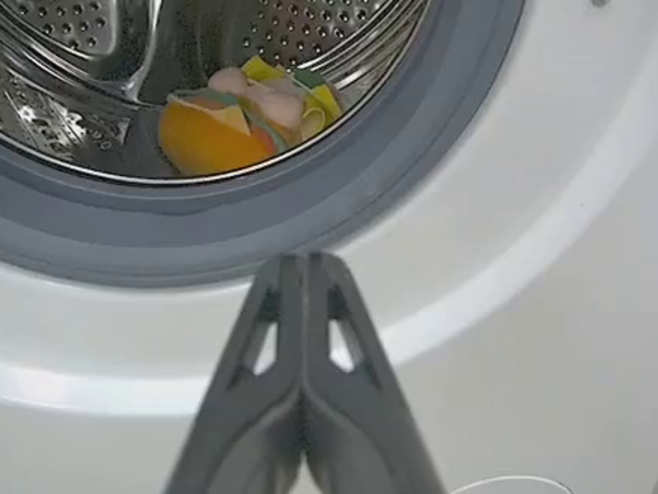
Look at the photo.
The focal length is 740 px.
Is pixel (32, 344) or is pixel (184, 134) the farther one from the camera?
Pixel (184, 134), it's more distant.

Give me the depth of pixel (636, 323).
417 mm, roughly.

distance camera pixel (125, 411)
I'd estimate 430 mm.

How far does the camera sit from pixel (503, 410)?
That's 454 mm.

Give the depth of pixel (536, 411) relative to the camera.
Looks like 459 mm.

